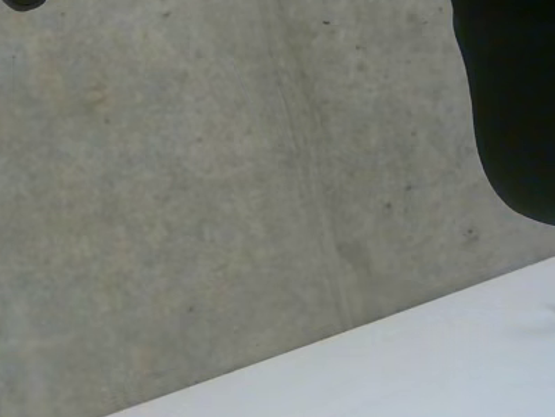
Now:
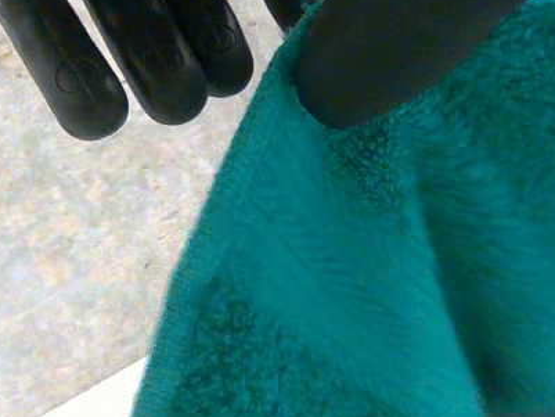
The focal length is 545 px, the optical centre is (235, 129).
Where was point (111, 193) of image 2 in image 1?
[170, 239]
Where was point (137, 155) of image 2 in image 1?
[199, 209]
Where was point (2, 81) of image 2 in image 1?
[91, 123]
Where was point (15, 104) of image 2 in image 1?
[99, 146]
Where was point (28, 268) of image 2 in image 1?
[86, 293]
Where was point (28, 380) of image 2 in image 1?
[69, 391]
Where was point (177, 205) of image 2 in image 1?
[227, 260]
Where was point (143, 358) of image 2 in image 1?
[172, 392]
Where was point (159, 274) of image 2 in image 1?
[200, 320]
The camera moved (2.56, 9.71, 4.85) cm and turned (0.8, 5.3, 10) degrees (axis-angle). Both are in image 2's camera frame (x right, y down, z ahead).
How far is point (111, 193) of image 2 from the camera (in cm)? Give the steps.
Same point in image 1: (170, 239)
Lens distortion: small
Without the rotation = (170, 239) rotated by (-0.8, -5.3, -10) degrees = (139, 263)
Shift in y = 263 - 193 = 70 px
Pixels from centre = 263 - 129 = 134 px
Depth = (focal length * move down - pixels from centre * move ahead) / shift = (545 * 9.71 - 134 * 4.85) / 70 = (5291.95 - 649.9) / 70 = 4642.05 / 70 = 66.3 cm
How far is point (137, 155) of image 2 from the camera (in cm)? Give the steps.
Same point in image 1: (199, 209)
Lens distortion: small
Without the rotation = (199, 209) rotated by (-0.8, -5.3, -10) degrees = (163, 227)
Shift in y = 227 - 155 = 72 px
Pixels from centre = 227 - 129 = 98 px
Depth = (focal length * move down - pixels from centre * move ahead) / shift = (545 * 9.71 - 98 * 4.85) / 72 = (5291.95 - 475.3) / 72 = 4816.65 / 72 = 66.9 cm
